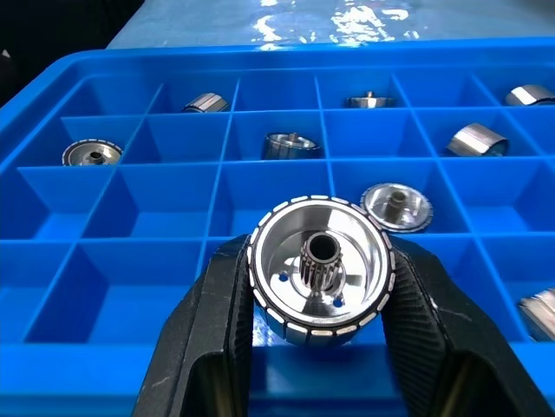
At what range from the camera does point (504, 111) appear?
189 millimetres

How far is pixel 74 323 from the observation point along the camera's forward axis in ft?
0.431

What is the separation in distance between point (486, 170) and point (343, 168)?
71 mm

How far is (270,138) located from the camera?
19.3 cm

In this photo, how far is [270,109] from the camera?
0.770 feet

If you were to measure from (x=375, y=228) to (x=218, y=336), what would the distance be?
4.6cm

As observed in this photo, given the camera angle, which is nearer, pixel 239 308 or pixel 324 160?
pixel 239 308

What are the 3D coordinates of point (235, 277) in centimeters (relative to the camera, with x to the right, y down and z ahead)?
(-0.8, 1.5, 7.5)

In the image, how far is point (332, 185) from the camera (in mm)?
158

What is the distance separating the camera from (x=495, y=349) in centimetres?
5.9

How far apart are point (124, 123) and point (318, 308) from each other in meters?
0.171

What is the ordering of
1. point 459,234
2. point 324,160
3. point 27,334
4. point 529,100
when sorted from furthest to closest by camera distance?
point 529,100 > point 324,160 > point 459,234 > point 27,334

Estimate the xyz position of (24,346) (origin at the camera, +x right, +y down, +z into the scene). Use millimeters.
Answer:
(-65, 37, 90)

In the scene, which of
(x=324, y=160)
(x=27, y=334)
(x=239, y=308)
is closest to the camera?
(x=239, y=308)

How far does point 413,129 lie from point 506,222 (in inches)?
2.67

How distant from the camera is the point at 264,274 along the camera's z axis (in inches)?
3.18

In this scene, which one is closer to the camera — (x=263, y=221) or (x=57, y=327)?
(x=263, y=221)

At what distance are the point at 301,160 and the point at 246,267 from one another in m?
0.091

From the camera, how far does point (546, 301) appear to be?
11.7 cm

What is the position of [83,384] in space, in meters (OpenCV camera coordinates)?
(-0.046, 0.044, 0.084)

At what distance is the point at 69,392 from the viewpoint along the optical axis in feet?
0.271

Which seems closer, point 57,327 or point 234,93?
point 57,327

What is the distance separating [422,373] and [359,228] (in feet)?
0.115
